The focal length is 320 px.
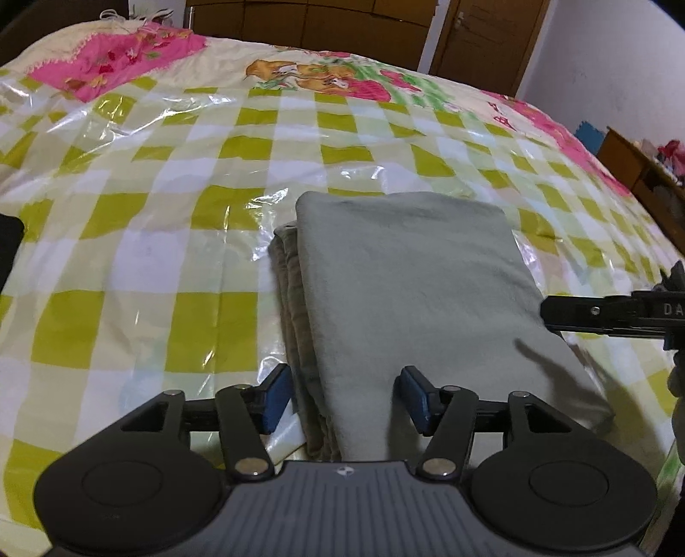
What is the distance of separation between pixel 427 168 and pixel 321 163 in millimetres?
126

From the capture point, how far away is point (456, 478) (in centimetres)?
5.5

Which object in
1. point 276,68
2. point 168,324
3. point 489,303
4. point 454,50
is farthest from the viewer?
point 454,50

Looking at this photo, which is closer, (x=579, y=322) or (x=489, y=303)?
(x=579, y=322)

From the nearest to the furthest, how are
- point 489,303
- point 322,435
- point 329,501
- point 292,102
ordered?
1. point 329,501
2. point 322,435
3. point 489,303
4. point 292,102

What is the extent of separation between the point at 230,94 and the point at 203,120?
113mm

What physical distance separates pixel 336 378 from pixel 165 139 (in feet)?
1.13

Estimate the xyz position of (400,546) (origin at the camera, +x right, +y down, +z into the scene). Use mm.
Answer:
(9, 39, 39)

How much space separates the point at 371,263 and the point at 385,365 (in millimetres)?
60

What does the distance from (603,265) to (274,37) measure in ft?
7.33

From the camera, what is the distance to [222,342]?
0.556 feet

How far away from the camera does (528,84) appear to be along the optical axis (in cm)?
215.4

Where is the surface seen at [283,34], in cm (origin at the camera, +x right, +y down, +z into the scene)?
(-40.9, -174.2, 153.4)

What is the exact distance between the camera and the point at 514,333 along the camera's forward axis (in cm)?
19.3

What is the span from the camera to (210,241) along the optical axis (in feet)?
0.69

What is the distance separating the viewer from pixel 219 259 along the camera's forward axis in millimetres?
205

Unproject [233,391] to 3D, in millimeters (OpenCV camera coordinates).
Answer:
(-36, 30, 95)

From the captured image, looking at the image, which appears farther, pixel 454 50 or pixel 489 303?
pixel 454 50

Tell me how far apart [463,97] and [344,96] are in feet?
1.41

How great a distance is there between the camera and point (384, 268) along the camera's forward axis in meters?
0.18

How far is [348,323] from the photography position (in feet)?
0.52

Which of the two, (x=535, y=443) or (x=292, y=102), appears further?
(x=292, y=102)

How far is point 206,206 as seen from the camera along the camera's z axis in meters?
0.23
